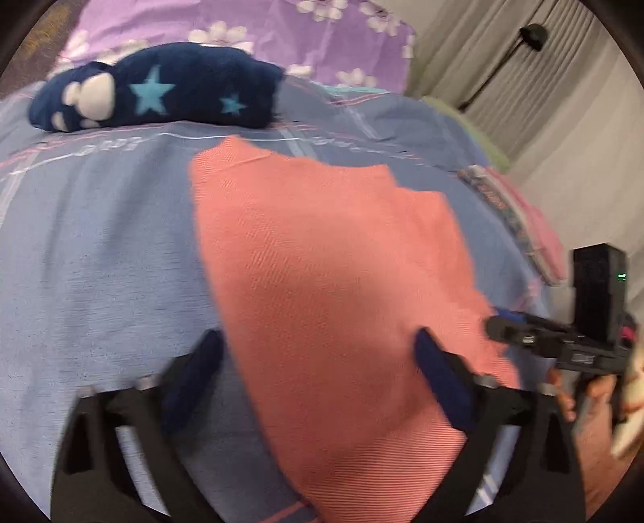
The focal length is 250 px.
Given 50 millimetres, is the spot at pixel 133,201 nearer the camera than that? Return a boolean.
False
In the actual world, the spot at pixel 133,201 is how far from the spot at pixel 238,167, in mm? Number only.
75
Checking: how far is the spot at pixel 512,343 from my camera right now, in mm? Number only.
136
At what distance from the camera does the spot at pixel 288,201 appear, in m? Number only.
0.134
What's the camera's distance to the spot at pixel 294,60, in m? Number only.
0.667
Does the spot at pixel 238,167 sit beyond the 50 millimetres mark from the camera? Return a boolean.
True
